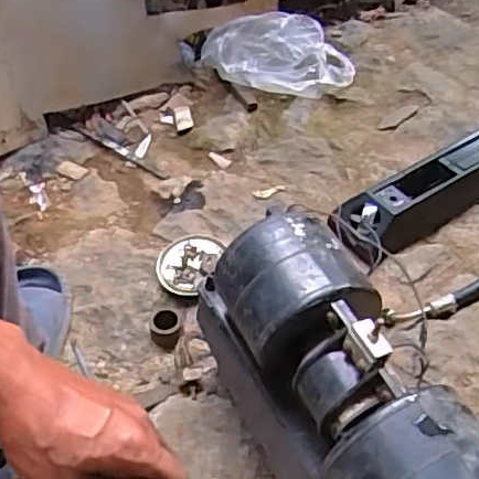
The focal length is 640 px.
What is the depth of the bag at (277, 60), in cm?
120.2
